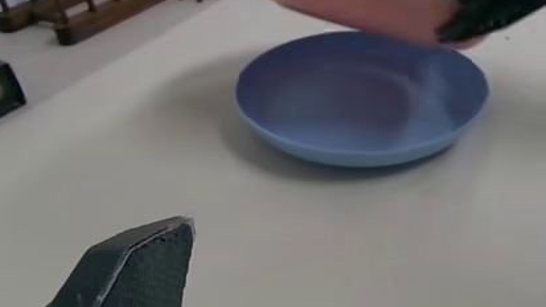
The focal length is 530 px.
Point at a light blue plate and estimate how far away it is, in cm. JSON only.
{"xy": [407, 107], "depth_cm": 38.4}
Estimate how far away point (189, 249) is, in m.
0.10
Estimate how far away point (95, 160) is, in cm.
35.8
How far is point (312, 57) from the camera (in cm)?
44.0
